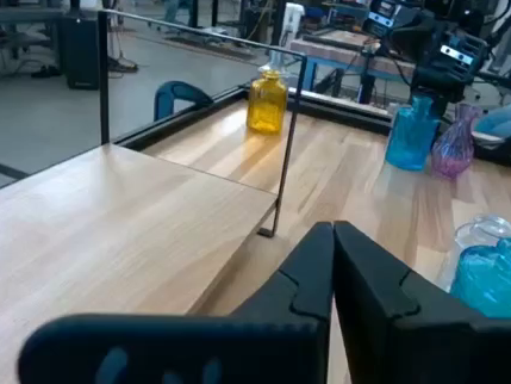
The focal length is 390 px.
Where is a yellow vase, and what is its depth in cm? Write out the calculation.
Pixel: (267, 105)
Opposite edges: (264, 132), (271, 70)
Size in pixels = √((271 − 264)² + (132 − 70)²) = 62 px
Actual size ≈ 10.0 cm
Depth = focal length × actual size / size in pixels = 390 × 10.0 / 62 = 62.9 cm
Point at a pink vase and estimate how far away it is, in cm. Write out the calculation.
Pixel: (453, 152)
Opposite edges: (442, 173), (475, 107)
Size in pixels = √((475 − 442)² + (173 − 107)²) = 74 px
Actual size ≈ 11.0 cm
Depth = focal length × actual size / size in pixels = 390 × 11.0 / 74 = 58.0 cm
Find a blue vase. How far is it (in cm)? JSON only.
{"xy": [505, 284], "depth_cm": 24.1}
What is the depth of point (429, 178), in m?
0.59
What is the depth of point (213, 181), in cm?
37.8
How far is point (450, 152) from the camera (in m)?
0.58
